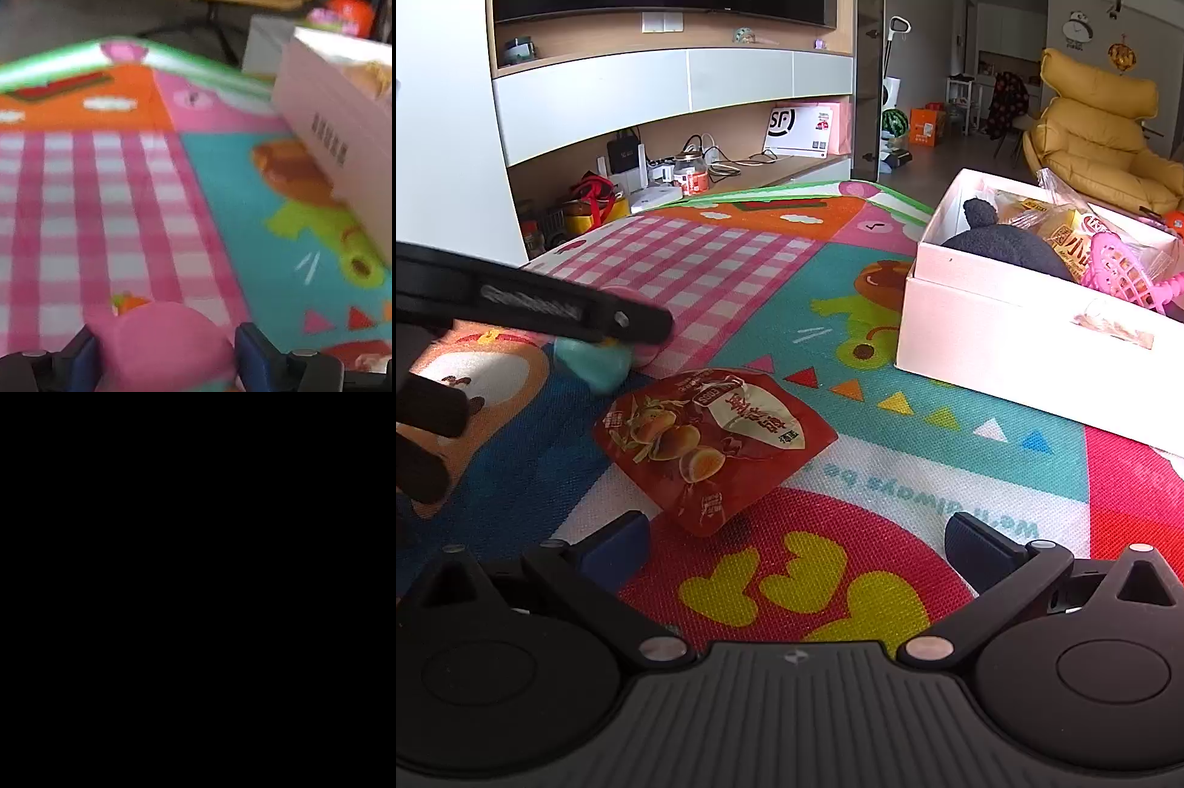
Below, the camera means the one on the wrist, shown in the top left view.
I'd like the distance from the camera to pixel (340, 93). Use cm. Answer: 28.2
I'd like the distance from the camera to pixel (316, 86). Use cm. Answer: 30.8
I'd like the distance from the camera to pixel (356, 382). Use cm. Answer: 8.9
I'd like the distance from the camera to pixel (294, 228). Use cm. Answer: 25.0
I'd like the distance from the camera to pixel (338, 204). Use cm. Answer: 27.6
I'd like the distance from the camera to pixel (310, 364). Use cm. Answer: 9.3
